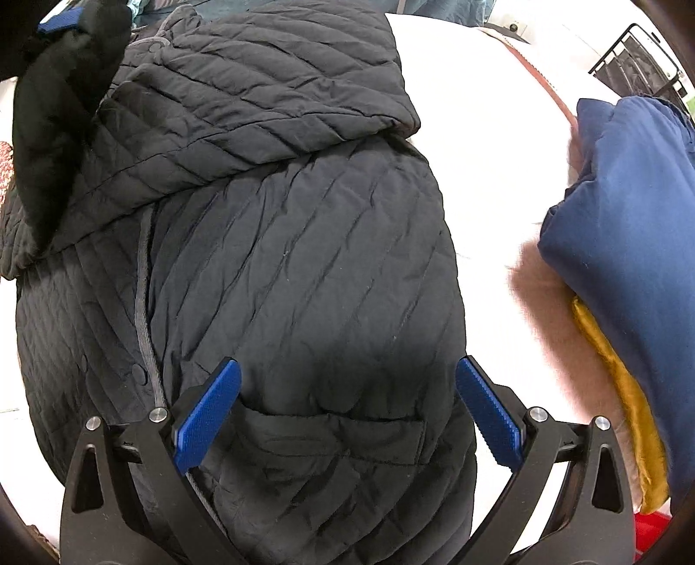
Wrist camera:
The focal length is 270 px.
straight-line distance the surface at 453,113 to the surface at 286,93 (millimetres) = 146
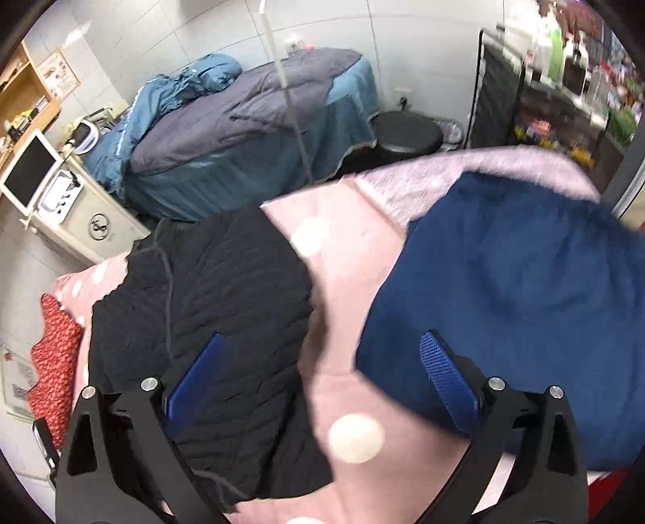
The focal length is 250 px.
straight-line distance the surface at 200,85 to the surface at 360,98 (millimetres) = 913
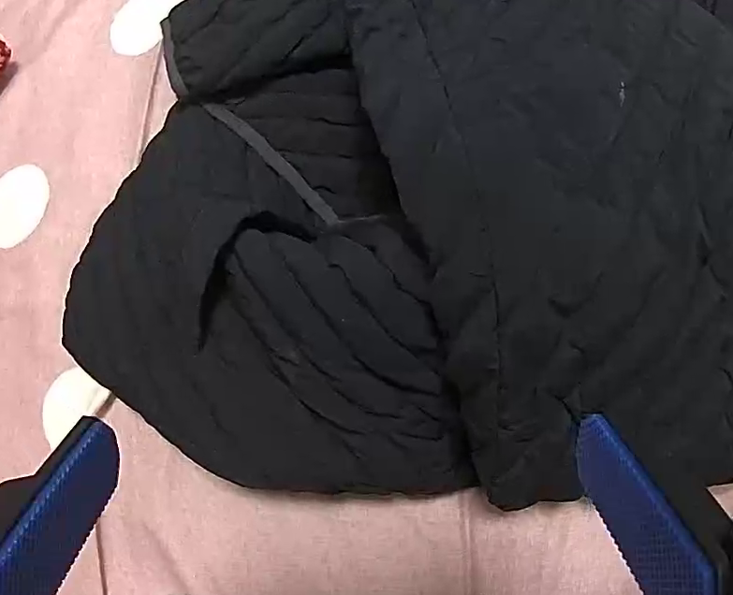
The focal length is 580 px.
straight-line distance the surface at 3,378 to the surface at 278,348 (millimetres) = 237
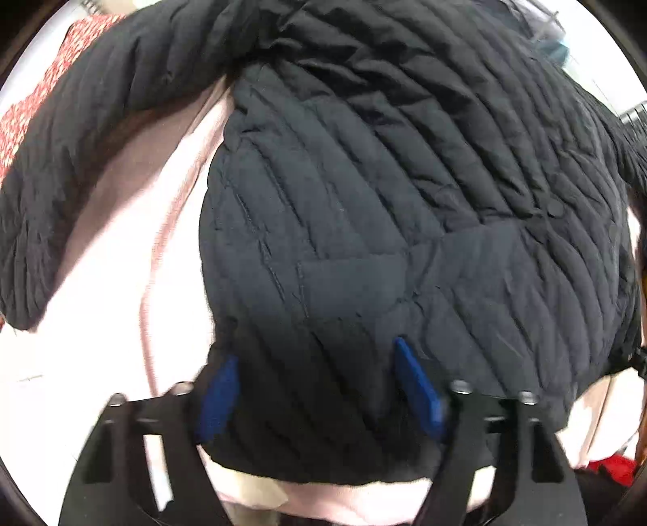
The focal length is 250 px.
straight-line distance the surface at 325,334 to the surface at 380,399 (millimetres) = 43
